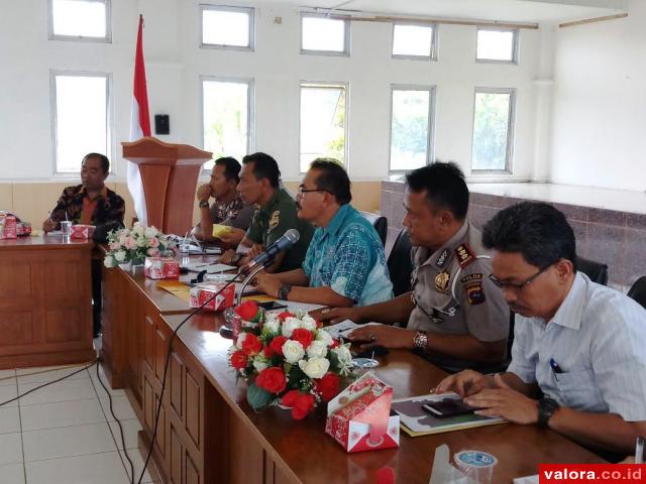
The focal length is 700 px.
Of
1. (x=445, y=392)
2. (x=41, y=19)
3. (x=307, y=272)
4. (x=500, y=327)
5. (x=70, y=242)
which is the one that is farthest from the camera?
(x=41, y=19)

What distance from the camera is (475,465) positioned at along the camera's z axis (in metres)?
1.27

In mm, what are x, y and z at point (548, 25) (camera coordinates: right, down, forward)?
(3119, -2993, 9711)

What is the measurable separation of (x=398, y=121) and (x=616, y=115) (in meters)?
2.76

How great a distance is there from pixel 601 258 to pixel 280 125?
4436 mm

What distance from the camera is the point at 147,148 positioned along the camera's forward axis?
4406 millimetres

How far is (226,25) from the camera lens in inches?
315

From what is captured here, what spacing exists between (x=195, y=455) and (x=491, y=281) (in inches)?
41.5

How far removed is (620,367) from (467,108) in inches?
325

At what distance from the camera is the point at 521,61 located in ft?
31.7

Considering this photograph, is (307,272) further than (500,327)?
Yes

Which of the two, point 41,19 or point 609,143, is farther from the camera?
point 609,143

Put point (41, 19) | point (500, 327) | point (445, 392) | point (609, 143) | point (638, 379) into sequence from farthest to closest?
point (609, 143)
point (41, 19)
point (500, 327)
point (445, 392)
point (638, 379)

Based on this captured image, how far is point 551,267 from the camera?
155 cm

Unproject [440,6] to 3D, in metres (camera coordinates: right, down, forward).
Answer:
(1.39, -2.78, 8.27)

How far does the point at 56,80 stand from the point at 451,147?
4953 millimetres

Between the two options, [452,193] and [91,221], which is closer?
[452,193]

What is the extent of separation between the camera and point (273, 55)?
26.8 ft

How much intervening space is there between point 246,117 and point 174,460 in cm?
625

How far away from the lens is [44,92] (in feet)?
23.9

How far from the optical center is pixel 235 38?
808 cm

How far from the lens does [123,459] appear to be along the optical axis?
118 inches

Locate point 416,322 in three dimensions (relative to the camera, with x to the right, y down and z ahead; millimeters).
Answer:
(322, 277, 2422)
